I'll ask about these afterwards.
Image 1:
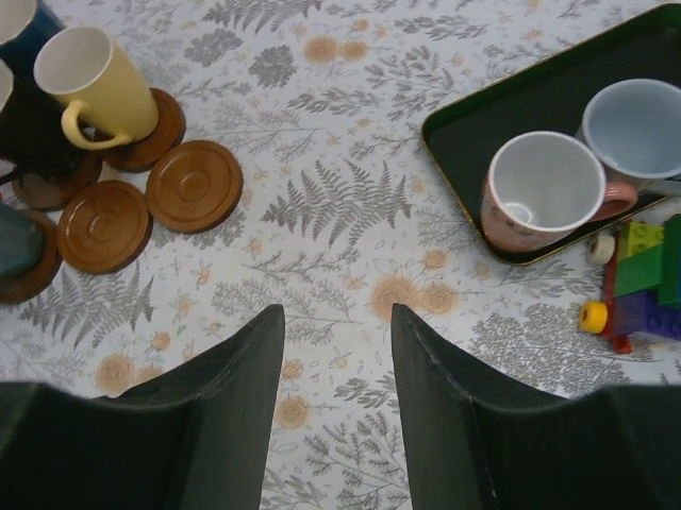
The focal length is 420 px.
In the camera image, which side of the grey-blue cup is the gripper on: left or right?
Left.
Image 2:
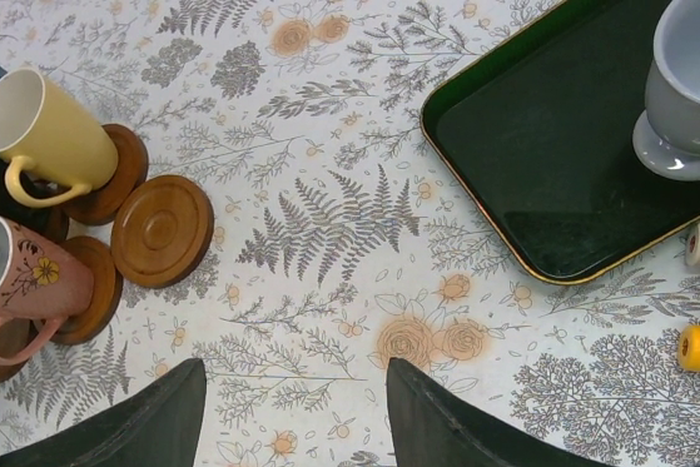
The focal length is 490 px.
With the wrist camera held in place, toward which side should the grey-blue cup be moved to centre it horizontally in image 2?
Left.
